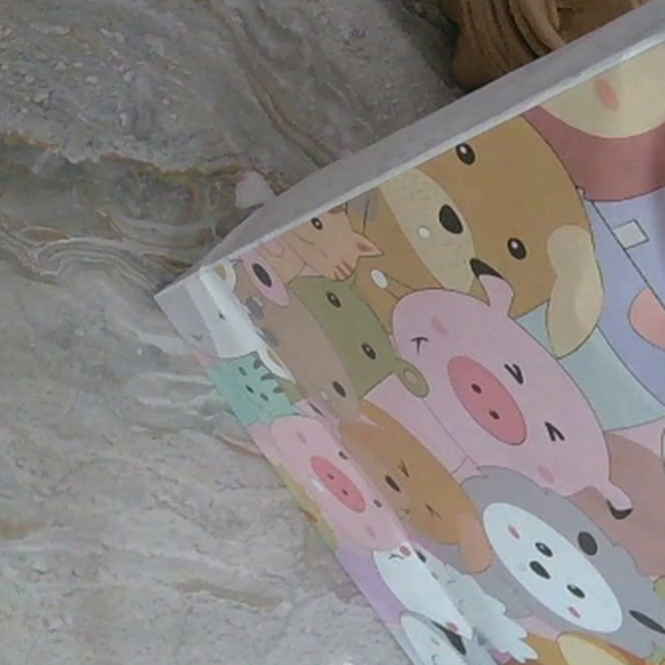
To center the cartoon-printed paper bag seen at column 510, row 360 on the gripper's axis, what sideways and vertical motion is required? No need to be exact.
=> right by 36 mm, then down by 20 mm
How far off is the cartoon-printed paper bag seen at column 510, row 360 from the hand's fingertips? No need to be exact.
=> 99 mm
